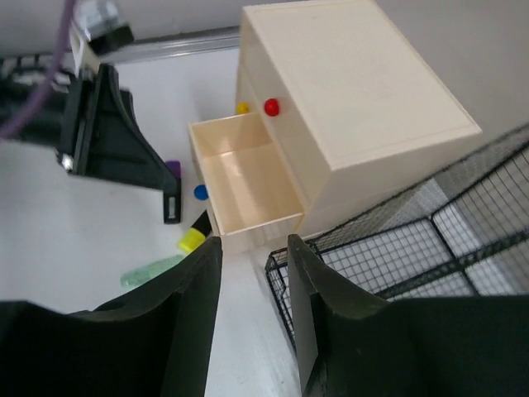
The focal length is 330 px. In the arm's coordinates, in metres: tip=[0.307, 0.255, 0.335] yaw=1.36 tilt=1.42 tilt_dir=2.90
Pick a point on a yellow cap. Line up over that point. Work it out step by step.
Yellow cap: pixel (192, 240)
Spot straight below the gripper: (218, 342)
Offset right in the image ≈ -0.046 m
Offset up in the image ≈ 0.130 m
Image right, in the arm's axes = (cos(yaw), sin(yaw)) = (cos(1.36), sin(1.36)) = (0.209, 0.978)
Image up, in the arm's axes = (-sin(yaw), cos(yaw)) = (-0.978, 0.209)
Move = offset right * image right + offset up * image up = -0.046 * (0.209, 0.978) + 0.130 * (-0.978, 0.209) = (-0.137, -0.018) m
Target = tip + move = (0.307, 0.255) + (-0.137, -0.018) = (0.170, 0.237) m
Length of the move = sqrt((-0.137)^2 + (-0.018)^2) = 0.138 m
Lined up before the move (within 0.02 m)? 0.138 >= 0.02, so no
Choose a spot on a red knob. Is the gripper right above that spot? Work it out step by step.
Red knob: pixel (273, 103)
Spot straight below the gripper: (218, 342)
Offset right in the image ≈ 0.031 m
Offset up in the image ≈ 0.202 m
Image right, in the arm's axes = (cos(yaw), sin(yaw)) = (cos(1.36), sin(1.36)) = (0.209, 0.978)
Image up, in the arm's axes = (-sin(yaw), cos(yaw)) = (-0.978, 0.209)
Move = offset right * image right + offset up * image up = 0.031 * (0.209, 0.978) + 0.202 * (-0.978, 0.209) = (-0.191, 0.073) m
Target = tip + move = (0.307, 0.255) + (-0.191, 0.073) = (0.116, 0.328) m
Length of the move = sqrt((-0.191)^2 + 0.073^2) = 0.204 m
Lined up (within 0.02 m)? 0.204 >= 0.02, so no
